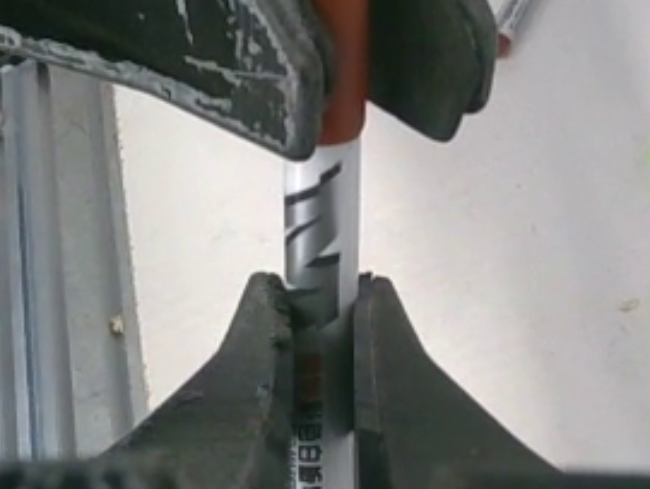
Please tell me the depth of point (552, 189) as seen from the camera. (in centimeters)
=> Somewhere near 32 centimeters.
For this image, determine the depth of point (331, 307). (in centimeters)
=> Looks like 13 centimeters.
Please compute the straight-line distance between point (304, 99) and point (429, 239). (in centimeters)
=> 24 centimeters
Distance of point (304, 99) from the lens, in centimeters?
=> Somewhere near 10 centimeters.
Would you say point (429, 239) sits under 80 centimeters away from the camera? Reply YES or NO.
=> YES.
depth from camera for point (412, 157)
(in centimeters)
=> Close to 35 centimeters.
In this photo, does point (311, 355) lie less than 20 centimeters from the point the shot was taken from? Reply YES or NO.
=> YES.
